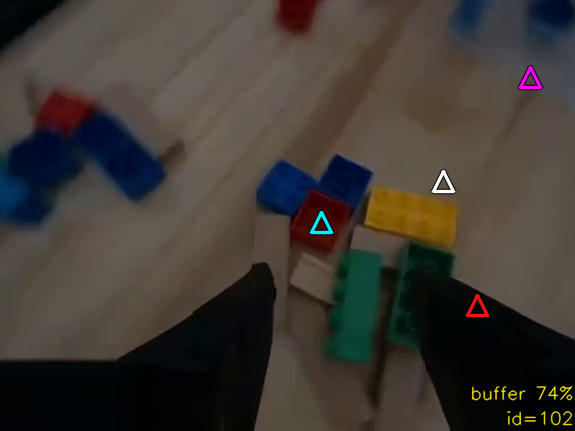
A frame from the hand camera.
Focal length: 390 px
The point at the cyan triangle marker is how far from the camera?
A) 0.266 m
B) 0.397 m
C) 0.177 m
A
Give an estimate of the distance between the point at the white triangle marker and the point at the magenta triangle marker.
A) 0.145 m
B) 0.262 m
A
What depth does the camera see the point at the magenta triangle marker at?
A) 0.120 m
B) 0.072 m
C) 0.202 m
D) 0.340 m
D
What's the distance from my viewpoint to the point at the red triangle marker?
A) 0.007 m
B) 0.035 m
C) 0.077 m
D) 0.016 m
C
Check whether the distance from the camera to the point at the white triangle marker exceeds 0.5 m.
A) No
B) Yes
A
